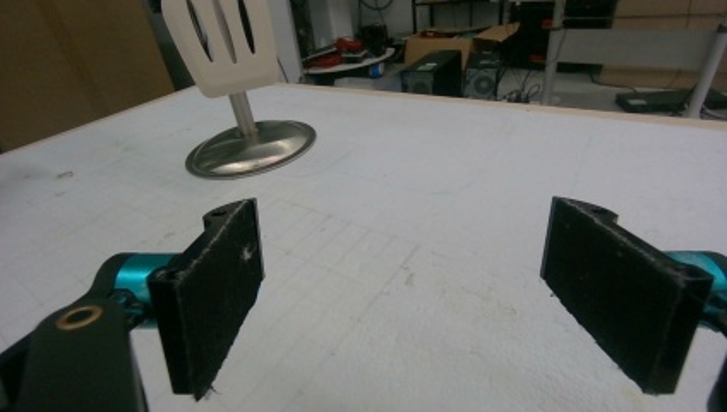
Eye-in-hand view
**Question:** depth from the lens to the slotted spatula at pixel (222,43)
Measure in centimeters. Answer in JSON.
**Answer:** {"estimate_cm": 35.1}

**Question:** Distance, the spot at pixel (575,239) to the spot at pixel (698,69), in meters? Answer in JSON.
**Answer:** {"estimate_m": 1.897}

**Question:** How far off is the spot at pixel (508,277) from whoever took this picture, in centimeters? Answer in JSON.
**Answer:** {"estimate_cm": 21.8}

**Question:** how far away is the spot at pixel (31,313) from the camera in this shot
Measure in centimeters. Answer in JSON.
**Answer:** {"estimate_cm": 24.3}

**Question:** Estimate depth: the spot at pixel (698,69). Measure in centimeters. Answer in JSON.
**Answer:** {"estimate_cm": 142.3}

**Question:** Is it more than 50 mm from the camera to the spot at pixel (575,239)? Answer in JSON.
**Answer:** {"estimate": true}

